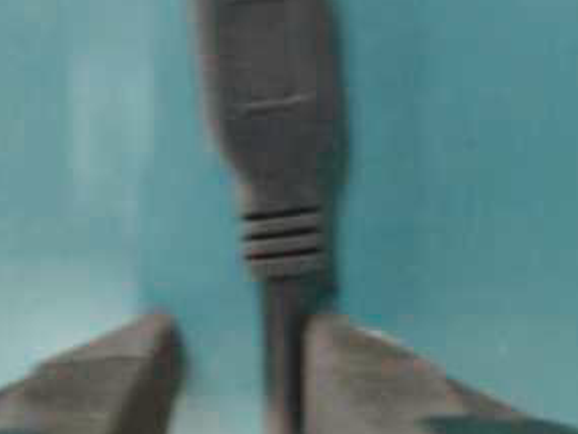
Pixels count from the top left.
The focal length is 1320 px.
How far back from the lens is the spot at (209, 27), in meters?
0.159
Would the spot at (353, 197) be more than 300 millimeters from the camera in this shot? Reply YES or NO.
NO
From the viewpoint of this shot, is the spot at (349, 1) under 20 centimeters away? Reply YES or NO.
YES
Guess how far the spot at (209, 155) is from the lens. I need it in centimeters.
15.4
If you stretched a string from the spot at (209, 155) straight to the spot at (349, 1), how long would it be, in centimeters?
2.4
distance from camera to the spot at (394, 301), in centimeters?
16.2
